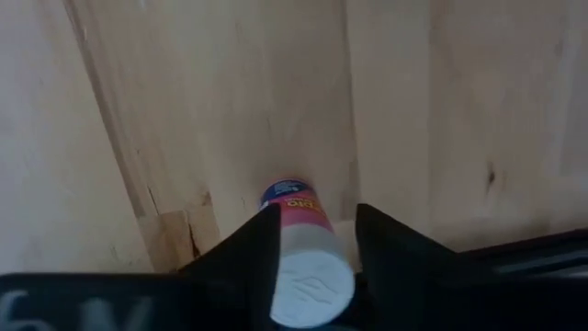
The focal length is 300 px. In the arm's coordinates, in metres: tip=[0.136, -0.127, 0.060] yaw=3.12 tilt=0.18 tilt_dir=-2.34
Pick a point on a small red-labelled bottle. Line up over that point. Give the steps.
Small red-labelled bottle: at (301, 253)
Going straight down, the gripper lands at: (297, 171)
Offset right in the image: about -0.008 m
Offset up in the image: about -0.012 m
Image right, in the arm's axes = (cos(yaw), sin(yaw)) = (cos(3.12), sin(3.12)) = (-1.000, 0.022)
Image up, in the arm's axes = (-sin(yaw), cos(yaw)) = (-0.022, -1.000)
Move = offset right * image right + offset up * image up = -0.008 * (-1.000, 0.022) + (-0.012) * (-0.022, -1.000) = (0.008, 0.012) m
New position = tip + move = (0.136, -0.127) + (0.008, 0.012) = (0.144, -0.115) m
Length of the move = sqrt(0.008^2 + 0.012^2) = 0.014 m
Lined up to begin with (within 0.02 m)? 0.014 < 0.02, so yes
